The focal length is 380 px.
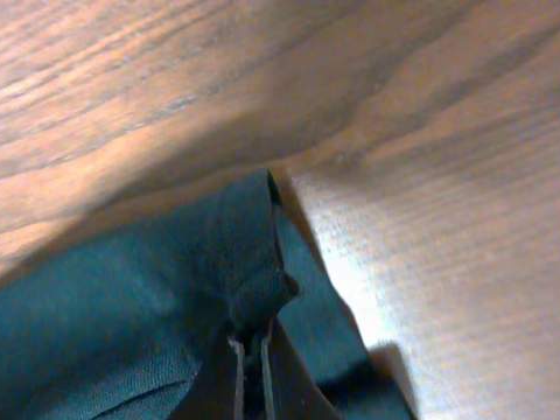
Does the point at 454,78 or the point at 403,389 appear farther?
the point at 403,389

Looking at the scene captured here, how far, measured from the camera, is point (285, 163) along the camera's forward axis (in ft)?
0.510

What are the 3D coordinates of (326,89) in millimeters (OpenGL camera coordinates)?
(18, 47, -149)

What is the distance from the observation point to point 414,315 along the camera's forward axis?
159 mm

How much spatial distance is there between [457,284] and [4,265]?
0.684 feet

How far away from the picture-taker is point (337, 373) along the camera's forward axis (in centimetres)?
16.3

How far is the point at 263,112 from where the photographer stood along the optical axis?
15.3cm

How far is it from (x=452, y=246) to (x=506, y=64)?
6.9cm

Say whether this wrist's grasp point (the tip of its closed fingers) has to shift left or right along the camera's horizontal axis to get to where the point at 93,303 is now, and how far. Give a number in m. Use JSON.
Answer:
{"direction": "left", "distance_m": 0.078}

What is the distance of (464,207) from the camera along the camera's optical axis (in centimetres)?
15.1

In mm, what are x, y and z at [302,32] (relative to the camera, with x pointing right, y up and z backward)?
(9, 69, -147)

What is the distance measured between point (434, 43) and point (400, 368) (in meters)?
0.129

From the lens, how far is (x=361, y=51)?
0.479 ft

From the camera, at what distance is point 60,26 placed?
0.157m

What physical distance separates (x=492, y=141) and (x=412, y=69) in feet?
0.132

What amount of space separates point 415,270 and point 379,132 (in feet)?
0.186

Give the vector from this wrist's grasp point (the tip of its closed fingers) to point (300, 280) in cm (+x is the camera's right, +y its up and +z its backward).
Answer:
(1.6, 0.5, -6.5)

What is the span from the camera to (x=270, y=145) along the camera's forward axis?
0.508ft

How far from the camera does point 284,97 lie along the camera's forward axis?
151 millimetres

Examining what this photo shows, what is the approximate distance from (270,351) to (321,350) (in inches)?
3.73

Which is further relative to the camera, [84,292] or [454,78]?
[84,292]

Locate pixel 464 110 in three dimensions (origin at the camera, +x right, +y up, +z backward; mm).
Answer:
(68, 37, -145)

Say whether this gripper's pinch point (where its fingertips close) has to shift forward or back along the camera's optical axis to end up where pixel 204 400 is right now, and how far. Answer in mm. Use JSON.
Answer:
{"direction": "back", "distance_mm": 36}

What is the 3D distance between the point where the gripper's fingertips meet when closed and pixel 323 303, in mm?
71
